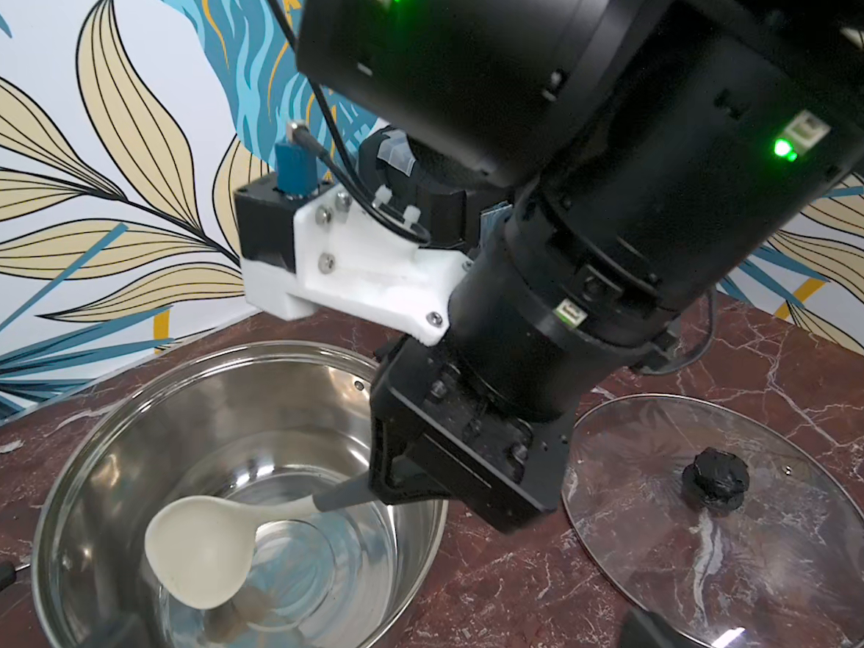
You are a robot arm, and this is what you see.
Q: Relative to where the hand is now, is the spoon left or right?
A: Left
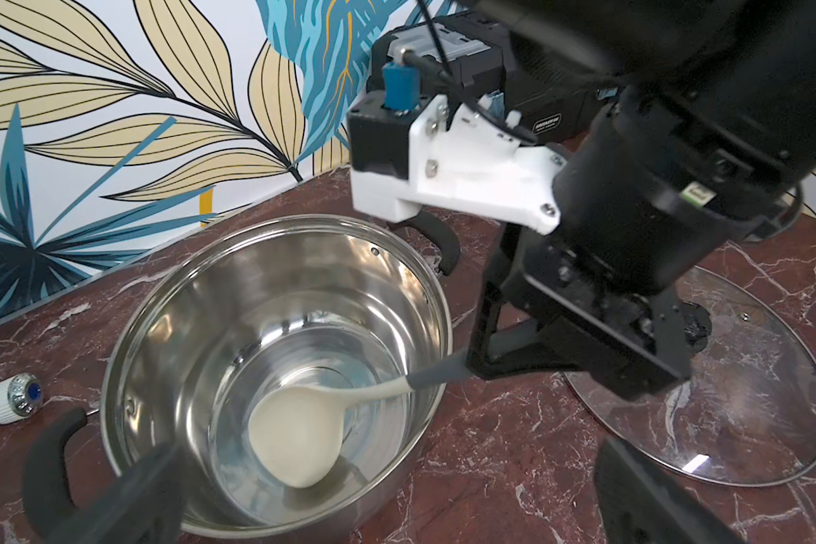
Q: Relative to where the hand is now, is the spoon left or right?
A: Left
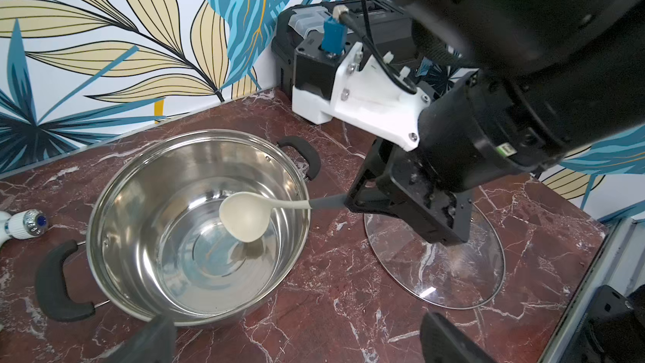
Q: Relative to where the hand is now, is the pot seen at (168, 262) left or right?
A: Left
